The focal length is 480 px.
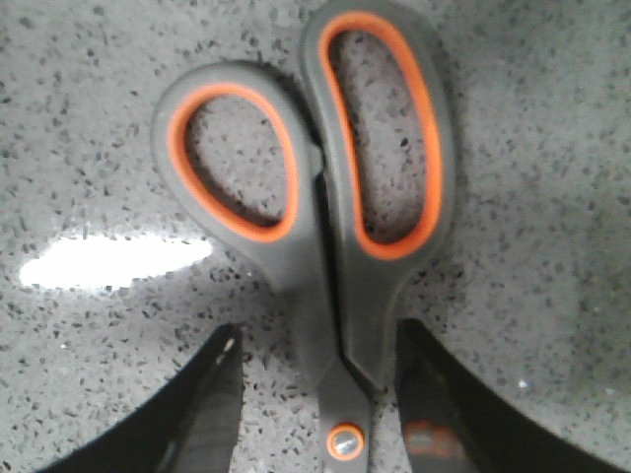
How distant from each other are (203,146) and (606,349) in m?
0.137

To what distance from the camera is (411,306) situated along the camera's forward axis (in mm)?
146

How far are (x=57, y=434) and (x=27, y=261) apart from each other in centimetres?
5.3

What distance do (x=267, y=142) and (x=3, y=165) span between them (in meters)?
0.073

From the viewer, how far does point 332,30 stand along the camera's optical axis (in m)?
0.124

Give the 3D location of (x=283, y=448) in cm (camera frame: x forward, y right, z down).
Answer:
(15.0, -1.1, 6.9)

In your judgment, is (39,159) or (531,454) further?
(39,159)

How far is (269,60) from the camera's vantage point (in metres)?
0.133

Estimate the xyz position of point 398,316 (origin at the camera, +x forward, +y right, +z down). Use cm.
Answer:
(14.6, 2.4, 2.7)

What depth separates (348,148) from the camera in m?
0.129

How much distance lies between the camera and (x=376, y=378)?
5.47 inches

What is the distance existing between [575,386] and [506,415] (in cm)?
9.4

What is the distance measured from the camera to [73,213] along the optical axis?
13.6 cm

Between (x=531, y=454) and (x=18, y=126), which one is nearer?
(x=531, y=454)

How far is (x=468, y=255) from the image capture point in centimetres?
14.5

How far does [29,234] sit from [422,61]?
0.386 ft

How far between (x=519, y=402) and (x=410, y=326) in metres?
0.067

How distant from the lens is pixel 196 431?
0.250ft

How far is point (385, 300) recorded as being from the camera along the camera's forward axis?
0.134m

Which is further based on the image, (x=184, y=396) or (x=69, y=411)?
(x=69, y=411)

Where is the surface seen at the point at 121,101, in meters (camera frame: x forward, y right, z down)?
(0.133, -0.054, -0.034)
